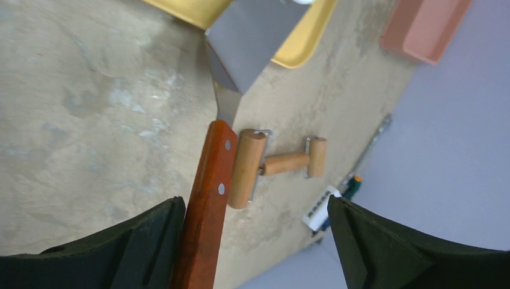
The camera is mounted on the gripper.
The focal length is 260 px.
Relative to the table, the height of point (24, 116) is 0.0 cm.
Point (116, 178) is 0.0 cm above the table.
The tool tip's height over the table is 13.6 cm.
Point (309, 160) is 2.5 cm above the table.
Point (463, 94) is 11.0 cm above the table.
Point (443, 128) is 11.1 cm above the table.
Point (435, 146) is 11.7 cm above the table.
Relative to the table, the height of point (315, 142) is 2.2 cm.
